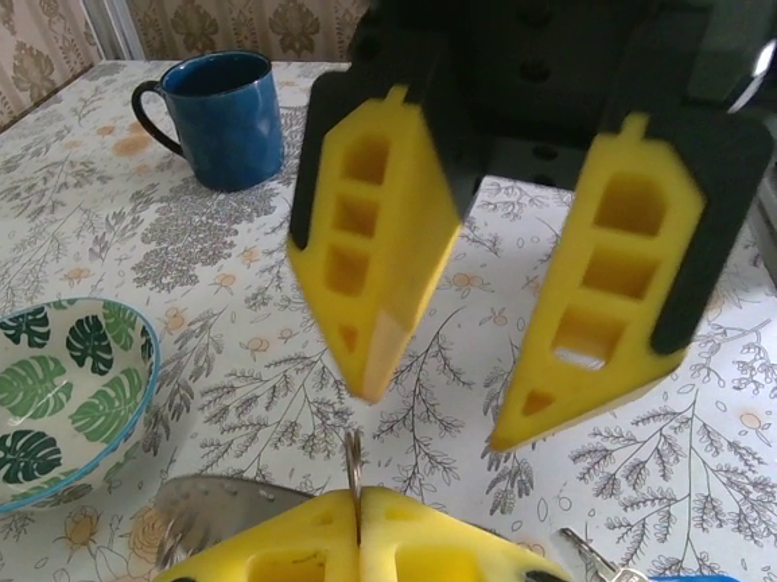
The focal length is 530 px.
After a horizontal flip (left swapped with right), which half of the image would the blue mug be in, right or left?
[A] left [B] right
B
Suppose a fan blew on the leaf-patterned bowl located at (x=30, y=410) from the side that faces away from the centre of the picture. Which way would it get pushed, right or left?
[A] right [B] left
A
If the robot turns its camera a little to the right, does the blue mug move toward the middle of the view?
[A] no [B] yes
A
